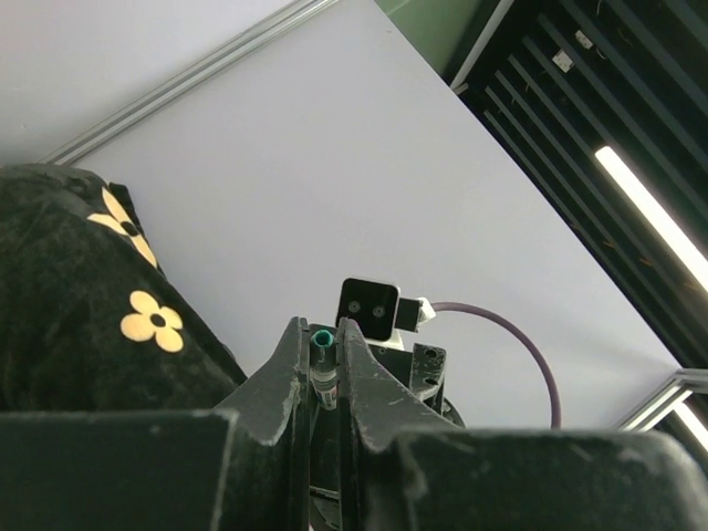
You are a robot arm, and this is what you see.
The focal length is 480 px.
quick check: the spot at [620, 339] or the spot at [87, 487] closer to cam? The spot at [87, 487]
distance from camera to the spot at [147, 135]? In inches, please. 36.1 inches
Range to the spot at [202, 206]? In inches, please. 35.8 inches
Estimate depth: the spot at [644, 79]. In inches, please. 87.7 inches
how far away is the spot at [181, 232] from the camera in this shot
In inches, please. 35.4 inches
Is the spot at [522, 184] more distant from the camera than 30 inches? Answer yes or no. Yes
